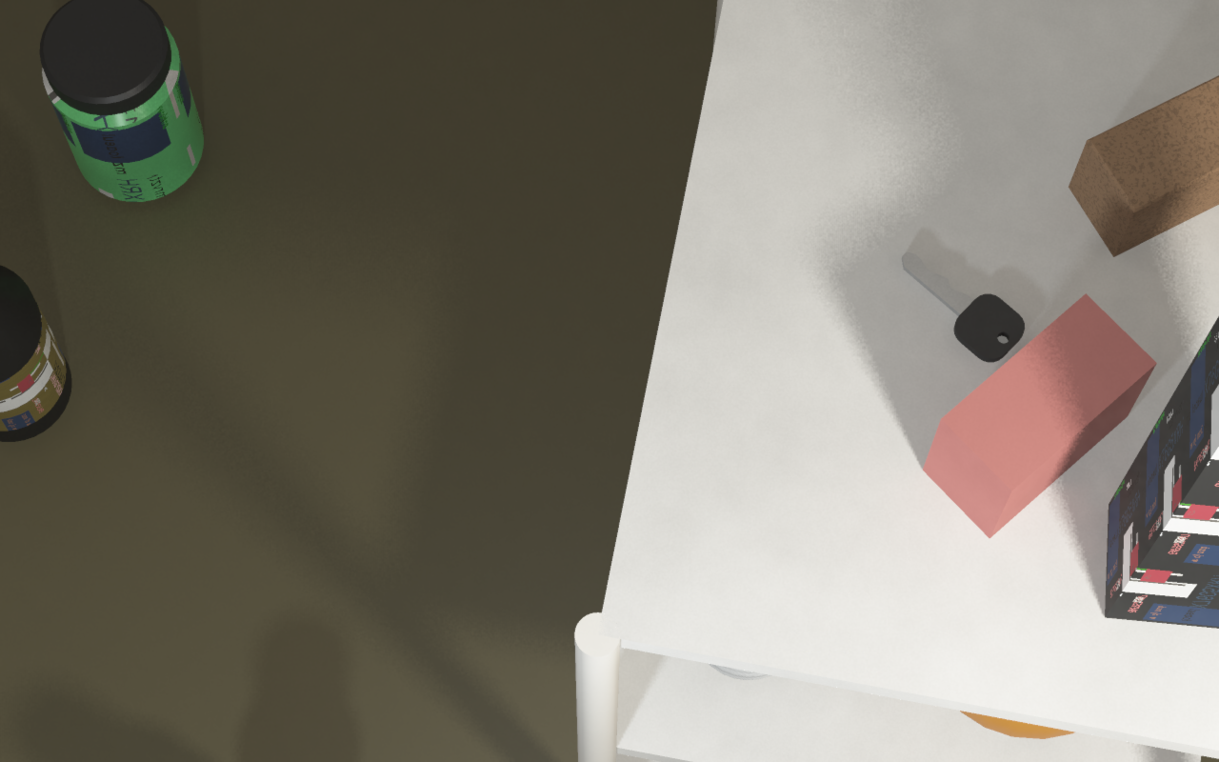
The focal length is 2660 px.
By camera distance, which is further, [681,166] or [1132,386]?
[681,166]

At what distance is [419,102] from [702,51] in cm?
13.6

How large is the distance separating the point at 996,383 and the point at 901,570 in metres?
0.071

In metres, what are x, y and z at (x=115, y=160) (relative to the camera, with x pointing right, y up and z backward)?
(-0.220, 0.098, -1.189)

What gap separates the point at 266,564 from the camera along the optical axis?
1176mm

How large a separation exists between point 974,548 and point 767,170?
0.482 feet

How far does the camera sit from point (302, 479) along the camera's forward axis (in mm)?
1190

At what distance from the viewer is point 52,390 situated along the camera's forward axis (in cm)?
117.5

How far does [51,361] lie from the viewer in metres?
1.162

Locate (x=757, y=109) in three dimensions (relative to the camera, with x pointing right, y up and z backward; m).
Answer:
(0.050, 0.092, -0.904)

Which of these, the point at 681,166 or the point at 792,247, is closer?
the point at 792,247

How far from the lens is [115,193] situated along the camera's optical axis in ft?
4.017

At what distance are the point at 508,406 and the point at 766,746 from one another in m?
0.273

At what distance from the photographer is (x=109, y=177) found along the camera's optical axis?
3.964ft

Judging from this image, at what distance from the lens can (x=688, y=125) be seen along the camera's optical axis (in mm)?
1252

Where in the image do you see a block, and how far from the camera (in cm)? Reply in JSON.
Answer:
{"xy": [1037, 415], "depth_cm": 81.4}

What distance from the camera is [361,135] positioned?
125.0 centimetres

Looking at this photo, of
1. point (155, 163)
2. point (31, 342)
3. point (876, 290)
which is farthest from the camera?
point (155, 163)
